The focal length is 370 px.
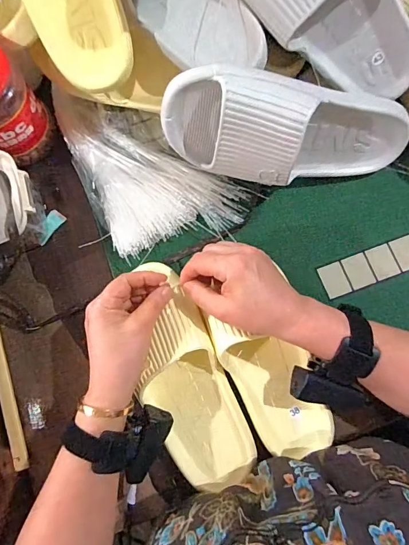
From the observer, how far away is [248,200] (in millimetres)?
454

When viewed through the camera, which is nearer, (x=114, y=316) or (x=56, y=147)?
(x=114, y=316)

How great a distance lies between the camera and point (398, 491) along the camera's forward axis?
0.837ft

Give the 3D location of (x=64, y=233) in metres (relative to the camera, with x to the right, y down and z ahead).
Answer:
(-0.179, -0.049, 0.473)

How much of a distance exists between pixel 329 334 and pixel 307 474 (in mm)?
119

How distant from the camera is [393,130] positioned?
41.8cm

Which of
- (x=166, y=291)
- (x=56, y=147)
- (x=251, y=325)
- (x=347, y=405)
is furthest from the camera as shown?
(x=56, y=147)

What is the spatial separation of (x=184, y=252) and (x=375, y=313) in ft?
0.777

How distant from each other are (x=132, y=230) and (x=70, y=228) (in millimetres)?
95

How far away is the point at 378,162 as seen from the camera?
1.484 ft

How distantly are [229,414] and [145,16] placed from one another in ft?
1.391

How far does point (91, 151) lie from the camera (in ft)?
1.497

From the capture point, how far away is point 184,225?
0.448 metres

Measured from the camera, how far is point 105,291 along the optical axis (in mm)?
349

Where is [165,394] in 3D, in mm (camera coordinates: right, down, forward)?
(-44, 136, 410)

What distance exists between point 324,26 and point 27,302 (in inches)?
18.04

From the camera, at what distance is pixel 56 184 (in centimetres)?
48.5

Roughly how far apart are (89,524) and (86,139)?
407mm

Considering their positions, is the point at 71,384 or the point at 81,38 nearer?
the point at 81,38

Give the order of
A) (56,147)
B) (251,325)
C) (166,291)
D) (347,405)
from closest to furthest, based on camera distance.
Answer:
(251,325), (166,291), (347,405), (56,147)

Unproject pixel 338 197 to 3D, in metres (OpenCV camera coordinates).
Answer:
(0.168, -0.094, 0.464)

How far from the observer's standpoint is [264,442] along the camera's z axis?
39.2 cm

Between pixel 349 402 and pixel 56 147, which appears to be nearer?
pixel 349 402
